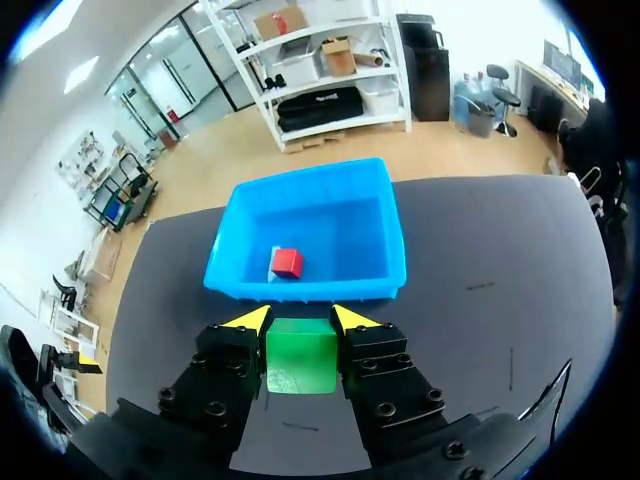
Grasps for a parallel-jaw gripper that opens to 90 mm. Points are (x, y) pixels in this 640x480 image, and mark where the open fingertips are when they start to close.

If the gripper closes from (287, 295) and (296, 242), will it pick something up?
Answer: No

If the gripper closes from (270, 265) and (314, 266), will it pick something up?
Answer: Yes

